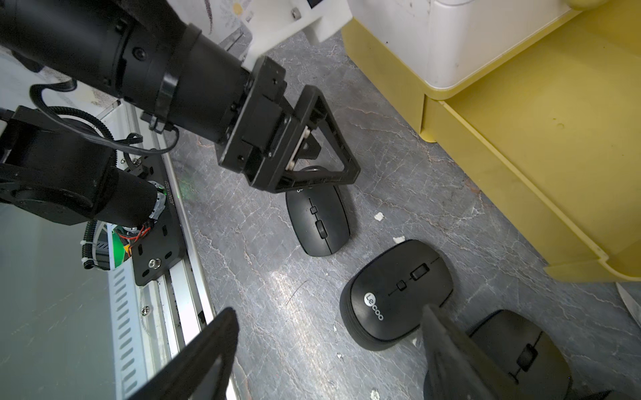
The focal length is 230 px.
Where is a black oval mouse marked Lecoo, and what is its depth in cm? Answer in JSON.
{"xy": [395, 294], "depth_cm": 17.6}
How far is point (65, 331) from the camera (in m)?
0.30
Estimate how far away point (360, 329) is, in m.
0.18
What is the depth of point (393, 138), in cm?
26.0
